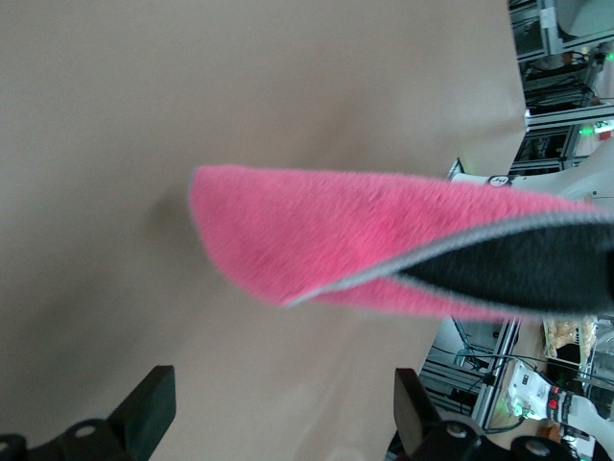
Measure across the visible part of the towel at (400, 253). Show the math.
Real span ≈ 8.9 cm
Edges: (397, 311), (406, 176)
Span in the image = sqrt((406 - 397)^2 + (311 - 176)^2) = 135 px
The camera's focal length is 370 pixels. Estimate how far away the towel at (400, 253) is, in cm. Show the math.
Depth = focal length * real span / span in the image = 370 * 8.9 / 135 = 24.4 cm
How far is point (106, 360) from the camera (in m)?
0.38
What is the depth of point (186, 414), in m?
0.45
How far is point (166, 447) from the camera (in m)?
0.43
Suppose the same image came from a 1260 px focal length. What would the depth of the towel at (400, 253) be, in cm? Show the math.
Depth = focal length * real span / span in the image = 1260 * 8.9 / 135 = 83.1 cm
